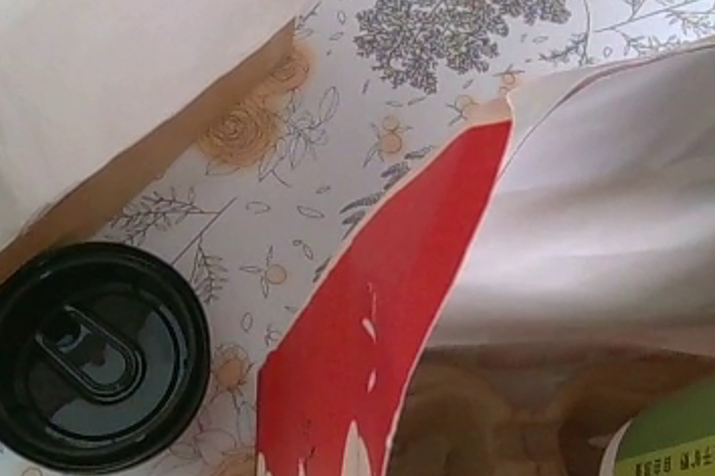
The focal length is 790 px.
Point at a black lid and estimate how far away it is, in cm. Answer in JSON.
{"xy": [89, 345], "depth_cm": 31.9}
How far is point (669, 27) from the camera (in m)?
0.448
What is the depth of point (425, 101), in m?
0.405
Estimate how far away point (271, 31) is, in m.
0.332
